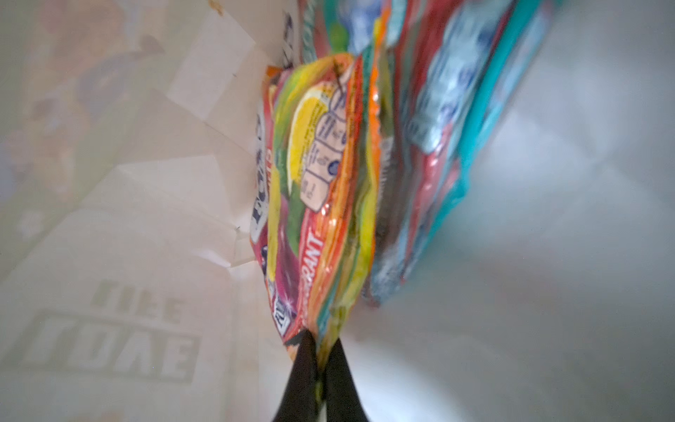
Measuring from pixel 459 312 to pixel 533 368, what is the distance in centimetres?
3.1

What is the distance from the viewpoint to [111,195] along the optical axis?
0.17 metres

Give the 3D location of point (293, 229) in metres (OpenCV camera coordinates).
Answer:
(-0.011, 0.007, 0.089)

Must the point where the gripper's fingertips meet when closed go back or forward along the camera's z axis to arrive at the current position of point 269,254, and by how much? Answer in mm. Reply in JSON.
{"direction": "forward", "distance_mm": 18}

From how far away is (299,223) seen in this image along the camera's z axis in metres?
0.09

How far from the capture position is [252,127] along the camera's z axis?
0.20 m

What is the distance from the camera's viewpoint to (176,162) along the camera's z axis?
193 millimetres

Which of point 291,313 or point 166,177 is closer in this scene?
point 291,313

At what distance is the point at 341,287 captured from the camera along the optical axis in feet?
0.26

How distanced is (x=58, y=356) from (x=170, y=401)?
0.05 meters

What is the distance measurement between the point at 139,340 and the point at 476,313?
0.18 m

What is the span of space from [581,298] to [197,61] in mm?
232

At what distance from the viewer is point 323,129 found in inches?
2.95

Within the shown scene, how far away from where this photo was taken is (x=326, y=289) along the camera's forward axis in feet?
0.26

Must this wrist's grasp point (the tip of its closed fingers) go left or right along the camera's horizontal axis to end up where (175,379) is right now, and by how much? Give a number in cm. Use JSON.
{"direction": "left", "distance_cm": 8.2}

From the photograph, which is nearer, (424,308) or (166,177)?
(424,308)

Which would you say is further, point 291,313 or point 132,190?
point 132,190

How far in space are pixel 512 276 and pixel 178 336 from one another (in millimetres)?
186

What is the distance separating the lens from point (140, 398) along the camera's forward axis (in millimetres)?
118

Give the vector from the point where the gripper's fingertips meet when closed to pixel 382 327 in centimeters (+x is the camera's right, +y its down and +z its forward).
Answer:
(3.7, 1.4, 4.6)

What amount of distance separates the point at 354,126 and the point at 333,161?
1.2 cm

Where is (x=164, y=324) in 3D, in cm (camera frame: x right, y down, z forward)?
(-9.7, 6.5, 14.5)

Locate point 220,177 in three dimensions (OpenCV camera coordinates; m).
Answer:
(-0.093, -0.029, 0.216)

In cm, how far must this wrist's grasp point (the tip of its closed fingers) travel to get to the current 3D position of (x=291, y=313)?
1.7

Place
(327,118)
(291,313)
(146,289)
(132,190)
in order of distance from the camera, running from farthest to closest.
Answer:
(132,190) > (146,289) > (291,313) > (327,118)

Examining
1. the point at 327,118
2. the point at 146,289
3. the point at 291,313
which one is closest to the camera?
the point at 327,118

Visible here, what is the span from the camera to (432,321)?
0.411 ft
